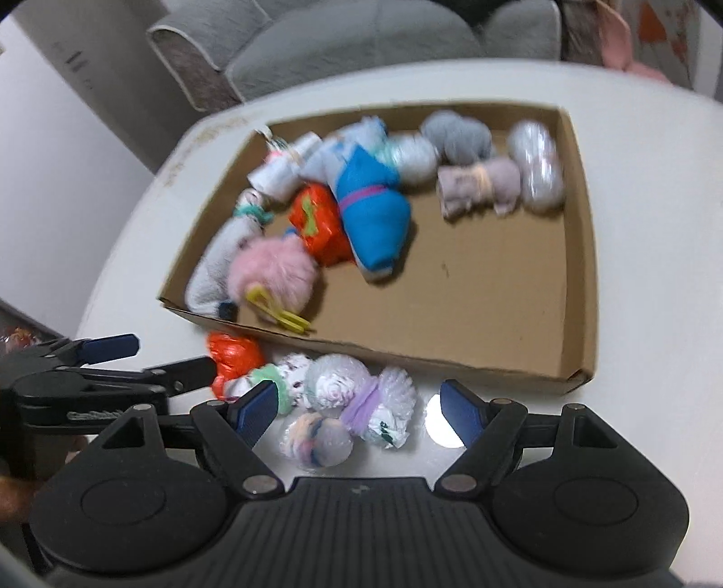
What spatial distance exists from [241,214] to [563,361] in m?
0.24

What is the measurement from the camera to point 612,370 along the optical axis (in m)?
0.14

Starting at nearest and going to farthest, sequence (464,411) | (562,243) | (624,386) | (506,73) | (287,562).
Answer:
(287,562), (464,411), (624,386), (562,243), (506,73)

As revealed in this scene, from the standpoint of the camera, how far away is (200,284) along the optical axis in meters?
0.22

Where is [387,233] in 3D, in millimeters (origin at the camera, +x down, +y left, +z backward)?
(-44, -12, -189)

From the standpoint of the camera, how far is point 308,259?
201 millimetres

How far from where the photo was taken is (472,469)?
61 millimetres

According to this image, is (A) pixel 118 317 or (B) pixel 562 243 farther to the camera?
(A) pixel 118 317

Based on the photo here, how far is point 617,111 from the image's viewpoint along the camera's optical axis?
207 mm

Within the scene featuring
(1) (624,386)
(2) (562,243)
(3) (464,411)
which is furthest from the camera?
(2) (562,243)

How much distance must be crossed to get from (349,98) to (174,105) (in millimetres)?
1096

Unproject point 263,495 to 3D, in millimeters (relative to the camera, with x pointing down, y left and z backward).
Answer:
(33, 19, -52)

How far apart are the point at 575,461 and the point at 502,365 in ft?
0.36

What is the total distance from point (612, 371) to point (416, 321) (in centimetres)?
11.5

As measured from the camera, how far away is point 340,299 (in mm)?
208

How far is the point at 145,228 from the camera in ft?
1.19

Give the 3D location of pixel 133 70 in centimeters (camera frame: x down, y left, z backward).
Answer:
(-86.4, 84.0, -75.0)

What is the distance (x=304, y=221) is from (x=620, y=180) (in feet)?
0.77

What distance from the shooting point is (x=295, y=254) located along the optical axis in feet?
0.64

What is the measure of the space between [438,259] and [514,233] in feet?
0.17

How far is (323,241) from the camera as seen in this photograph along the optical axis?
0.20 metres

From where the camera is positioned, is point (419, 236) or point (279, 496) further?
point (419, 236)

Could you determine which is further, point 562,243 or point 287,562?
point 562,243
